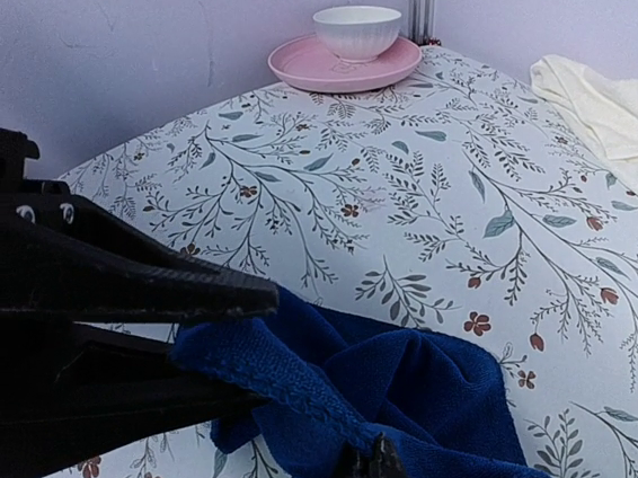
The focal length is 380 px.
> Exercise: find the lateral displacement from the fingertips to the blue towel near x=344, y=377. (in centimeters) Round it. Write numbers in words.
left: one centimetre
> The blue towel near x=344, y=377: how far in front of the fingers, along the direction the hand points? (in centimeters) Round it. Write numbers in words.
seven centimetres
